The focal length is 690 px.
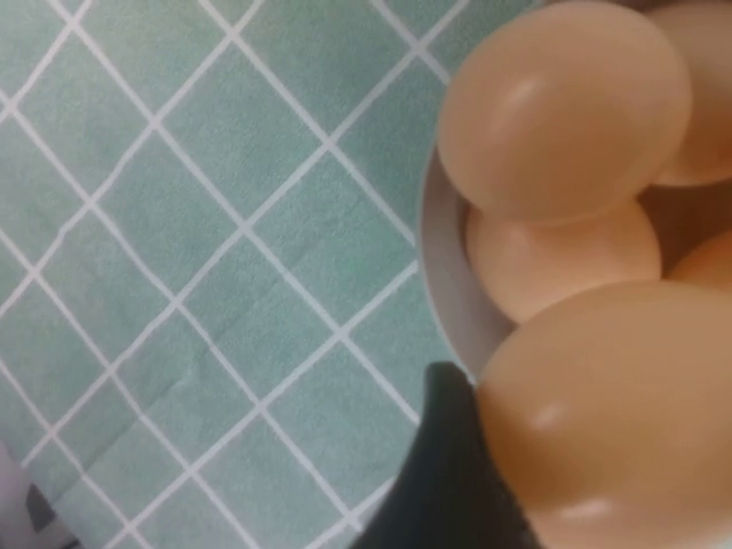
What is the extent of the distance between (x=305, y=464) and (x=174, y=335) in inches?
2.59

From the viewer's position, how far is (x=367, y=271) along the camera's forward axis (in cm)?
22.3

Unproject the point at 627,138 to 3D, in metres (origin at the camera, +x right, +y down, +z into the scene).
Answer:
(0.050, -0.027, 0.129)

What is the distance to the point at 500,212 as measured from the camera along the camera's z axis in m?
0.144

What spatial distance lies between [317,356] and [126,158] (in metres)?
0.097

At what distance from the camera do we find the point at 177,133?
236mm

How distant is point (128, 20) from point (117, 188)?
2.24 inches

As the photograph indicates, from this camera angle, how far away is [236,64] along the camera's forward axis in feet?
0.740

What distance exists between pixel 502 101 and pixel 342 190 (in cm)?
9.3

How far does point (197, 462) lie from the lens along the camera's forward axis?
0.832ft

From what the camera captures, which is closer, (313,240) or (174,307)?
(313,240)

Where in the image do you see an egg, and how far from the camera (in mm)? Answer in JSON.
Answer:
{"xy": [617, 413], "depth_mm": 95}

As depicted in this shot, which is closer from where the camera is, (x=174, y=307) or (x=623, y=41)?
(x=623, y=41)

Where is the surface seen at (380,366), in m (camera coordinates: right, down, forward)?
(0.008, 0.028, 0.227)

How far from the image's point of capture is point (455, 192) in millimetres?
181

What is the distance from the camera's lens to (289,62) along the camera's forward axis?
22.0 cm

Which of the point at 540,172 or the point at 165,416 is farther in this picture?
the point at 165,416

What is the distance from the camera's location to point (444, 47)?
0.205 m
